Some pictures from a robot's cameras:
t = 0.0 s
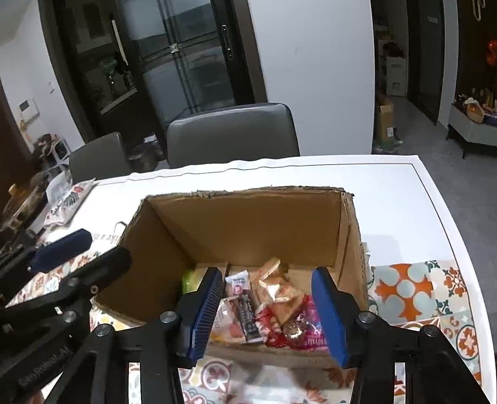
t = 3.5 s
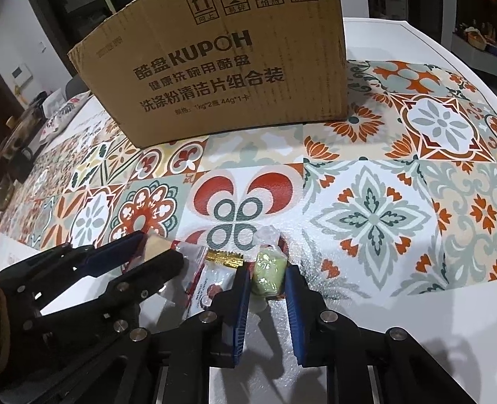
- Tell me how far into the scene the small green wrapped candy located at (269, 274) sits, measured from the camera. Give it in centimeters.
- Roughly 12 cm
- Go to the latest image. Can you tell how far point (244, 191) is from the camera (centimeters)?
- Roughly 17 cm
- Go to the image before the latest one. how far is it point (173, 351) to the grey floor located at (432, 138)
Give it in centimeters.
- Roughly 248 cm
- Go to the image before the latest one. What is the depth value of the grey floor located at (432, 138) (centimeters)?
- Roughly 165 cm
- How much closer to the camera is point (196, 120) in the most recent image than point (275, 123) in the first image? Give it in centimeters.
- 34 cm
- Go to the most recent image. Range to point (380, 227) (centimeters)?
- Roughly 12 cm
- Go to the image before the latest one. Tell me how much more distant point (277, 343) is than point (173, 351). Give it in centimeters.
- Roughly 16 cm
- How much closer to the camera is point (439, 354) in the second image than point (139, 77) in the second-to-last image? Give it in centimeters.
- 119 cm
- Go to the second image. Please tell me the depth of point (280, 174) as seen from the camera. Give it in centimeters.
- Roughly 17 cm
